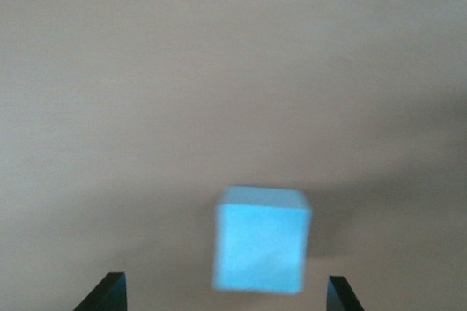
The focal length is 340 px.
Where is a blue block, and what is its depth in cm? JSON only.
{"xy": [261, 240], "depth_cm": 22.9}
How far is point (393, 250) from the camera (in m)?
0.285
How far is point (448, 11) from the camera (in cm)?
25.6
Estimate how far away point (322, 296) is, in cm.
29.3
